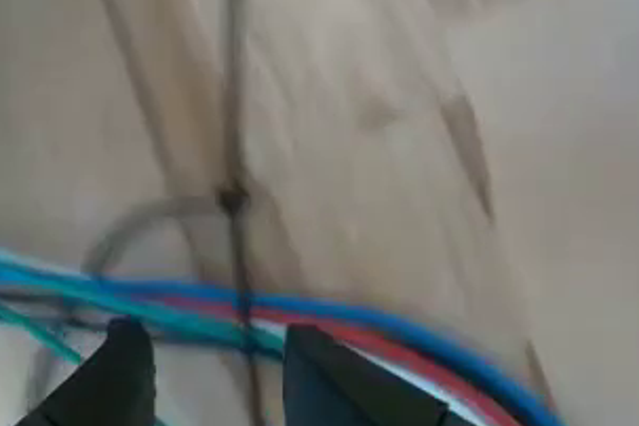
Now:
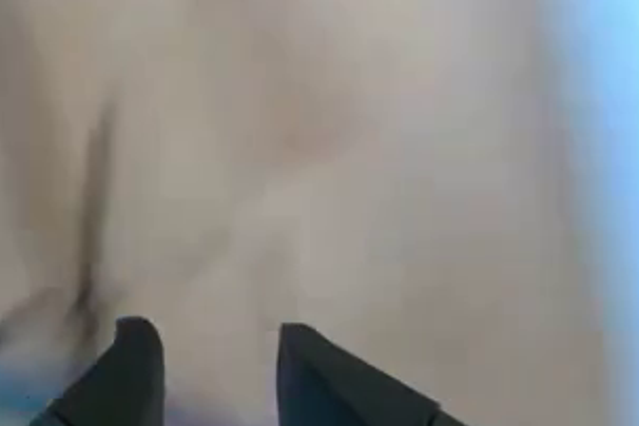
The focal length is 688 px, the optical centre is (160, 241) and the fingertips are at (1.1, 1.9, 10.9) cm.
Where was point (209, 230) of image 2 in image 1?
[376, 97]
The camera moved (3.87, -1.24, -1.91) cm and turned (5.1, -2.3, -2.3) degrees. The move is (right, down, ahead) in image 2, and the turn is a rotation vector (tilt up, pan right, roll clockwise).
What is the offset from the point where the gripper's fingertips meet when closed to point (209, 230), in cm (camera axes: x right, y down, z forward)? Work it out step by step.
Same point in image 1: (376, 97)
Lens distortion: small
Corrected for the turn = (376, 97) rotated by (-5.1, 2.3, 2.3) degrees = (408, 168)
Shift in x = 408 − 209 = 199 px
Pixels from centre = 408 − 160 = 248 px
Depth = (focal length × move right − pixels from centre × move ahead) ÷ shift = (688 × 3.87 − 248 × (-1.91)) ÷ 199 = (2662.56 − (-473.68)) ÷ 199 = 3136.24 ÷ 199 = 15.8 cm
Right of the camera = (x − centre x) × depth ÷ focal length = (209 − 160) × 15.8 ÷ 688 = 1.1 cm
Down from the camera = (y − centre y) × depth ÷ focal length = (230 − 241) × 15.8 ÷ 688 = -0.3 cm
Offset = (right, down, depth) − fingertips = (1.1, -0.3, 15.8) − (1.1, 1.9, 10.9) = (0.0, -2.2, 4.9) cm
Is that point where the fingertips would close? no
